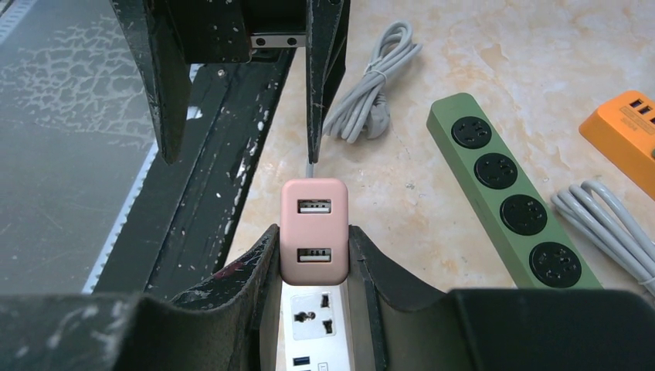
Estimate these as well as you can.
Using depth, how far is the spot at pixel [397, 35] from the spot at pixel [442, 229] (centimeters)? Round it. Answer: 24 cm
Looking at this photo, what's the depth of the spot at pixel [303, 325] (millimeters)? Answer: 262 mm
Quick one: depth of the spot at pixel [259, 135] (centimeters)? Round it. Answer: 39 cm
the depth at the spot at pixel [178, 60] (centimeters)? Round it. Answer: 19 cm
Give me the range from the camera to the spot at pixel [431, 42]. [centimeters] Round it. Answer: 41 cm
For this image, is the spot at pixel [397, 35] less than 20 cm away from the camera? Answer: no
